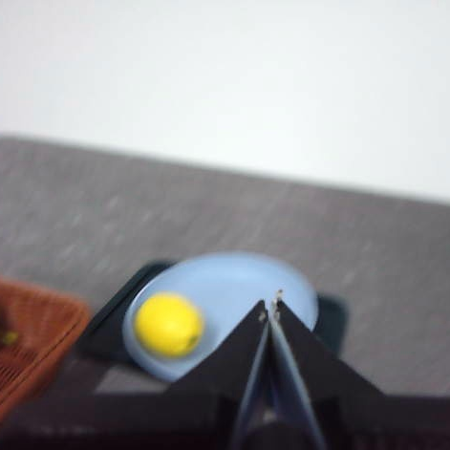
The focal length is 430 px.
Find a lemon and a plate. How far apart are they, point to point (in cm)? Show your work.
Lemon: pixel (169, 324), depth ≈ 40.5 cm
Plate: pixel (235, 288), depth ≈ 52.0 cm
Gap in the image plane ≈ 5.6 cm
Depth gap = 52.0 - 40.5 = 11.5 cm
Total distance = √(gap in the image plane² + depth gap²) = √(5.6² + 11.5²) = 12.8 cm
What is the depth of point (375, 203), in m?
0.753
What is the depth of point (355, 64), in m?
0.703
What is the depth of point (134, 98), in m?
0.844
